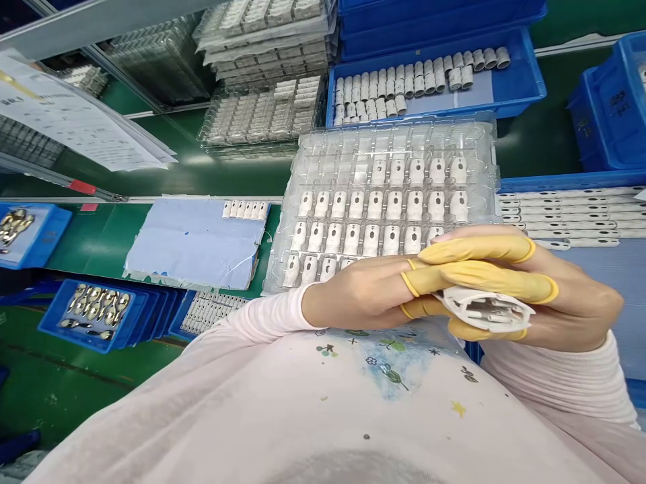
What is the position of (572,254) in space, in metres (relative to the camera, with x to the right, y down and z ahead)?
(0.567, 0.036, 0.547)

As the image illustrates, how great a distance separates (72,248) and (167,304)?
2.183 ft

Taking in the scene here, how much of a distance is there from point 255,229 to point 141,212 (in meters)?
0.60

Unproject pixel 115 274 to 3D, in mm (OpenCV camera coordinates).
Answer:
(-853, 176, 781)

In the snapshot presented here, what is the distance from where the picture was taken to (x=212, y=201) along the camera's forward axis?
71.4 cm

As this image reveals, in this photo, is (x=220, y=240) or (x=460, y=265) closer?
(x=460, y=265)

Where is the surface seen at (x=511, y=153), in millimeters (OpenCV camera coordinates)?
(588, -370, 726)

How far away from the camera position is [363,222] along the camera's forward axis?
407 mm

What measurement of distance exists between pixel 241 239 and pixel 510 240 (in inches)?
25.14

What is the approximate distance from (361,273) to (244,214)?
23.72 inches

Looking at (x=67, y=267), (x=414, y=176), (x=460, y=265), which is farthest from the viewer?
(x=67, y=267)

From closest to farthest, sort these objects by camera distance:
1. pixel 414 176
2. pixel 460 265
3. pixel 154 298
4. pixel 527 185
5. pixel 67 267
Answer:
1. pixel 460 265
2. pixel 414 176
3. pixel 527 185
4. pixel 67 267
5. pixel 154 298

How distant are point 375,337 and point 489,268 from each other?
186 mm

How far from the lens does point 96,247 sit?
81.7 cm

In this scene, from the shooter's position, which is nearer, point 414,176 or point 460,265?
point 460,265

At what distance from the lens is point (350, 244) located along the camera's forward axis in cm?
39.8

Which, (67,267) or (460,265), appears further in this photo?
(67,267)

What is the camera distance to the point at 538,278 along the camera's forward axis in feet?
0.38

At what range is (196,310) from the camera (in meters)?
1.17

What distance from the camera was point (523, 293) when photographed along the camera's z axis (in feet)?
0.38

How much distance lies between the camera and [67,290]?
1.21 m

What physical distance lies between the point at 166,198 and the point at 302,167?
631 mm

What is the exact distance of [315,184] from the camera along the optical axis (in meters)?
0.45
